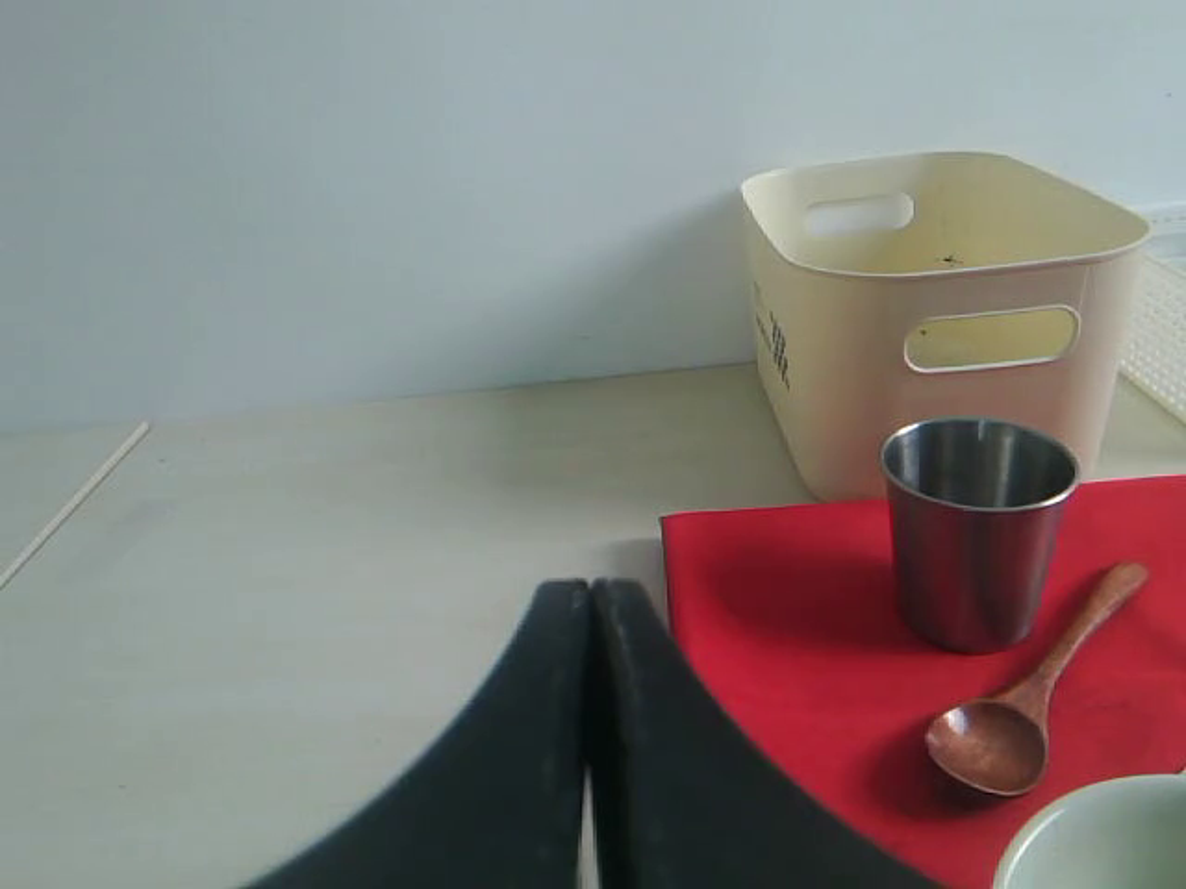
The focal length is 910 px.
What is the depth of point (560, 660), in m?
0.093
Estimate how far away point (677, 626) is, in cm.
41.2
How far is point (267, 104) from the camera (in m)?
0.592
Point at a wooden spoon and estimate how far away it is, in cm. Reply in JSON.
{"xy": [990, 741], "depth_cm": 32.7}
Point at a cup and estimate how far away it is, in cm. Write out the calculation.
Location: (977, 486)
Edge pixels: (925, 635), (995, 418)
Size in pixels = sqrt((995 - 925)**2 + (635 - 418)**2) = 228 px
Physical size ~ 9.6 cm
Distance = focal length * physical size / size in pixels = 910 * 9.6 / 228 = 38.3 cm
